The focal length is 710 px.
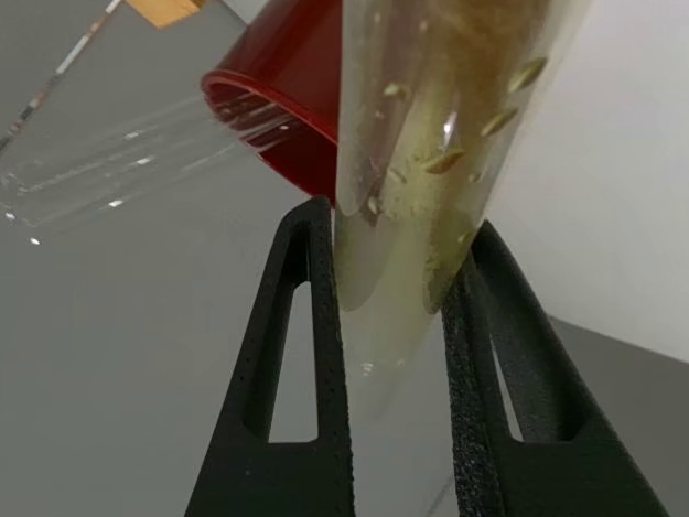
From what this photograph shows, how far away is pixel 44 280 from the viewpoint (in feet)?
1.27

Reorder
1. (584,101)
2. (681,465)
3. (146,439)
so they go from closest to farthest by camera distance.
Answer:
(584,101) < (146,439) < (681,465)

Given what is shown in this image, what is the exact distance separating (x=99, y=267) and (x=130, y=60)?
117 mm

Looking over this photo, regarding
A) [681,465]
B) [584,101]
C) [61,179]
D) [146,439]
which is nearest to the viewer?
[584,101]

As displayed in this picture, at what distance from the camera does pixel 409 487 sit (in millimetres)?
563

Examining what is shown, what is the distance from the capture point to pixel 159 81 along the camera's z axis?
396 millimetres

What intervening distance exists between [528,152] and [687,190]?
0.08 m

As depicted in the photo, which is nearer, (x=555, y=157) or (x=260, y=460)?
(x=260, y=460)

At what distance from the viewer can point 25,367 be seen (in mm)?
393

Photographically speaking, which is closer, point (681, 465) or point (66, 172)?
point (66, 172)

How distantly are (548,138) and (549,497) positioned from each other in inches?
10.71

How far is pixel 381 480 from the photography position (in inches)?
21.50

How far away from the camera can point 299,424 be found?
483mm

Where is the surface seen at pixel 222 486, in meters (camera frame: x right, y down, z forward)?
(-0.013, 0.024, 0.076)

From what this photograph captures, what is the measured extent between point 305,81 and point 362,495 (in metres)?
0.41

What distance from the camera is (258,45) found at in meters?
0.21

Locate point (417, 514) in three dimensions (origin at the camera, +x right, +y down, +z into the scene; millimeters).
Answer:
(58, 205, 574)

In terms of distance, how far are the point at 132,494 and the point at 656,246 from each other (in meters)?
0.34

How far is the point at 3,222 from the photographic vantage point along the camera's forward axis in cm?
37.1

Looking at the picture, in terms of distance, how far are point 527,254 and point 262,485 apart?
1.395 feet

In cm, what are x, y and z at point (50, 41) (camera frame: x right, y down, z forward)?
(-15.3, -11.3, 36.3)

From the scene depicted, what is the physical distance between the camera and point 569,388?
87 mm

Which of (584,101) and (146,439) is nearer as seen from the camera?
(584,101)
